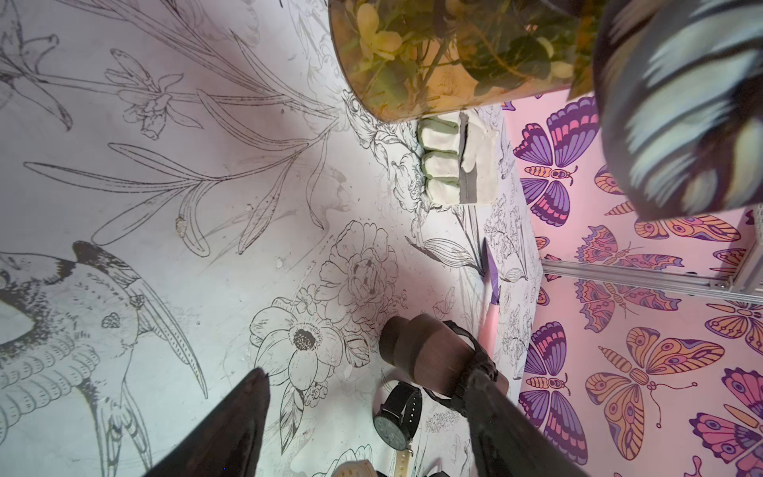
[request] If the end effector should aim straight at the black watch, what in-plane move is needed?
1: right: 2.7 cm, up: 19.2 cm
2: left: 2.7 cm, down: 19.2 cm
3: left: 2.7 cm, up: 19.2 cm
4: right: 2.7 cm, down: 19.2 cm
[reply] 4
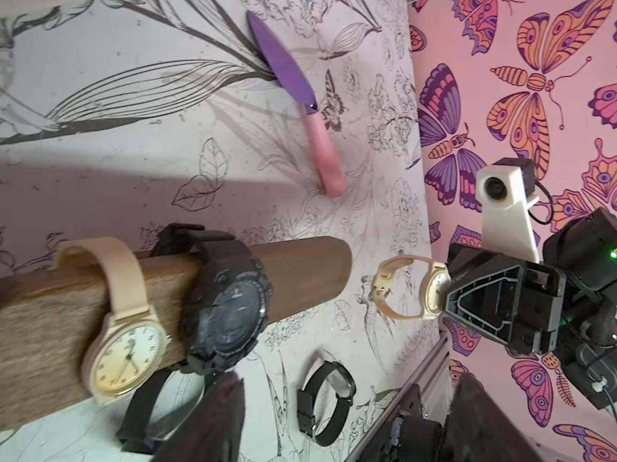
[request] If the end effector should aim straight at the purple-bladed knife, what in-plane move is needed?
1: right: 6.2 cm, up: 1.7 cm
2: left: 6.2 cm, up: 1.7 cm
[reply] 2
